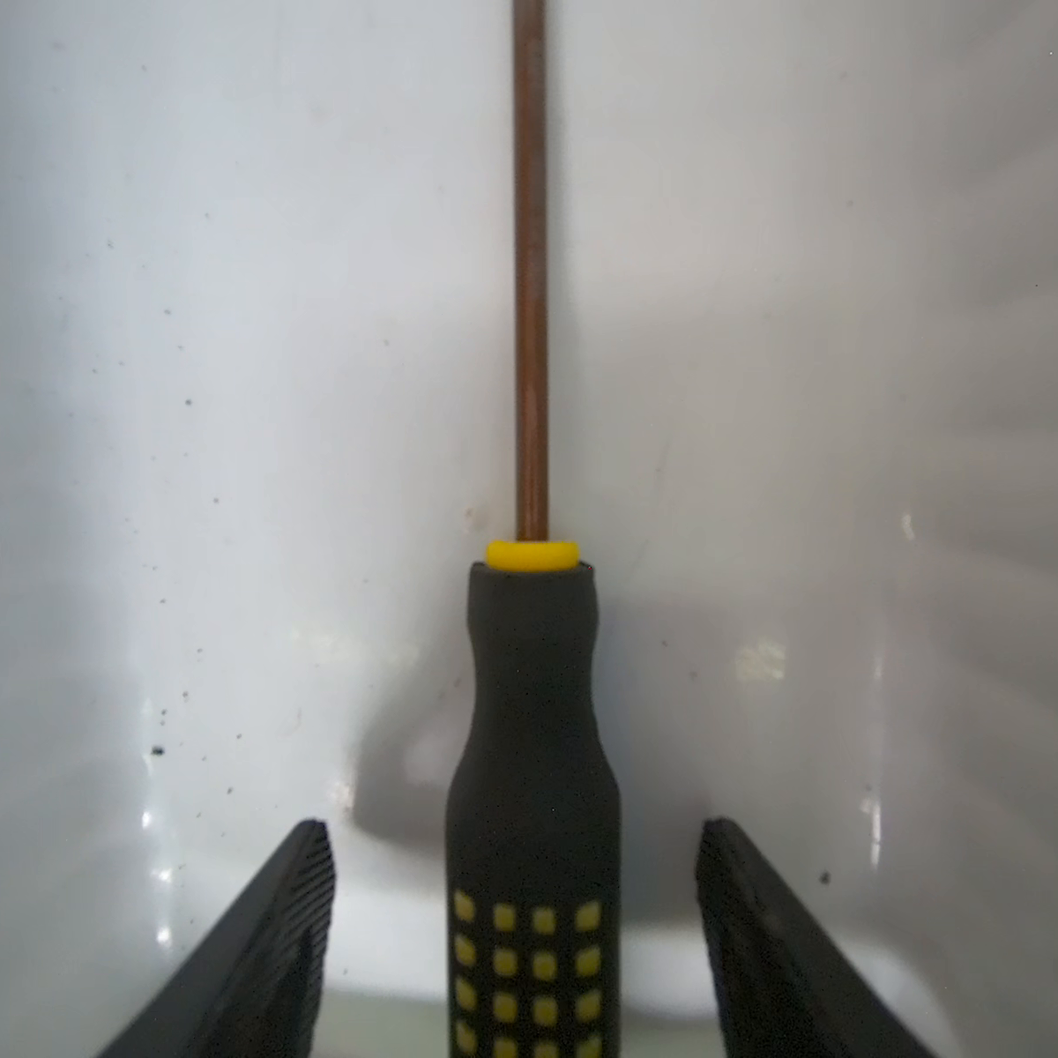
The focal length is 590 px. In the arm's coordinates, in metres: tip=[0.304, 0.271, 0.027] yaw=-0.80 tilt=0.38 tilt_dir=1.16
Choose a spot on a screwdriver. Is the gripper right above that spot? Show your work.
Screwdriver: at (531, 802)
Going straight down, the gripper lands at: (523, 854)
Gap right in the image ≈ 0.003 m
Gap up in the image ≈ 0.015 m
Image right, in the arm's axes = (cos(yaw), sin(yaw)) = (cos(-0.80), sin(-0.80)) = (0.697, -0.717)
Image up, in the arm's axes = (-sin(yaw), cos(yaw)) = (0.717, 0.697)
Move = gap right · image right + gap up · image up = 0.003 · (0.697, -0.717) + 0.015 · (0.717, 0.697) = (0.013, 0.008) m
Target = tip + move = (0.304, 0.271) + (0.013, 0.008) = (0.317, 0.279) m
Length of the move = √(0.013² + 0.008²) = 0.015 m
Lined up (within 0.02 m)? 0.015 < 0.02, so yes
